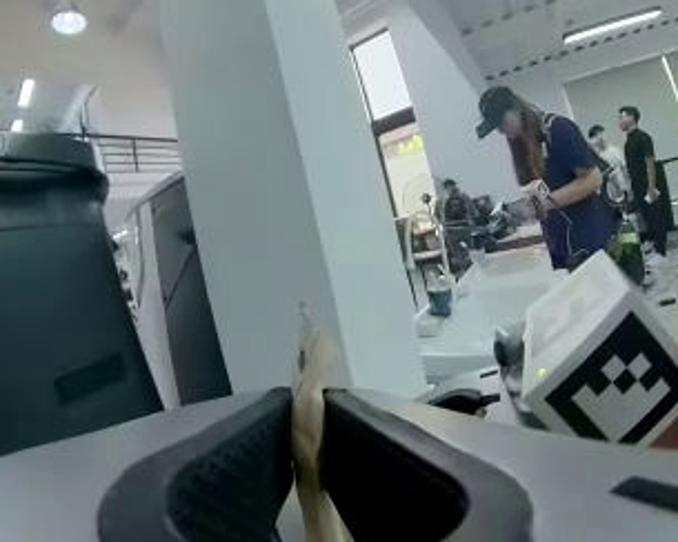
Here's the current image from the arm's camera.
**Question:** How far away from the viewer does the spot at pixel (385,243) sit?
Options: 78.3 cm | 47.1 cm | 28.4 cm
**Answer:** 47.1 cm

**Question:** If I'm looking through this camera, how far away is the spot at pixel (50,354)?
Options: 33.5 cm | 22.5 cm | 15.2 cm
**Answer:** 33.5 cm

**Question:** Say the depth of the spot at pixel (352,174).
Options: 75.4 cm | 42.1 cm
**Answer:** 42.1 cm

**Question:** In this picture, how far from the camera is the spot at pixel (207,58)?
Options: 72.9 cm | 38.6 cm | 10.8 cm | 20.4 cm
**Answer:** 38.6 cm

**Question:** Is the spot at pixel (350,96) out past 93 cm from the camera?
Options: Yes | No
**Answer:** No

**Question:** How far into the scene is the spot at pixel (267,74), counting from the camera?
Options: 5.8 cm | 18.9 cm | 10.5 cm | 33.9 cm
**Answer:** 33.9 cm

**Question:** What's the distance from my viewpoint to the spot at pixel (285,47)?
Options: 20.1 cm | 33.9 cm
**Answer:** 33.9 cm

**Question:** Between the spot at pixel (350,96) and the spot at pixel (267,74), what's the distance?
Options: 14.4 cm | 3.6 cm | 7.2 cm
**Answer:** 14.4 cm

